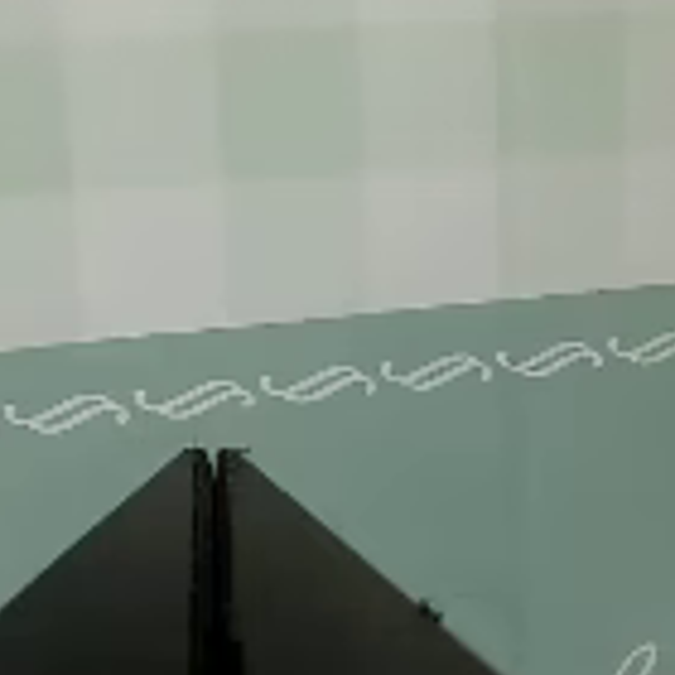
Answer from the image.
**What distance is the point at column 118, row 122 from the camera at in centimetres?**
about 29.4 cm

**So how far away from us is the point at column 373, row 40 in this picture in centimetres?**
about 31.1 cm

**Let me know the depth of the point at column 108, row 55. Use centimetres.**
about 29.1 cm

**how far away is the point at column 537, row 296 from the camera in this shot
Use centimetres.**
about 33.6 cm

**Does the point at column 441, row 272 fall at a range of less than 60 cm from the camera? (yes/no)**
yes

**Depth reading at the point at column 412, row 118 in centimetres?**
about 31.7 cm

**Roughly how far is the point at column 349, row 402 from the point at column 441, row 272 in the actual scene in centimetres?**
about 4.4 cm

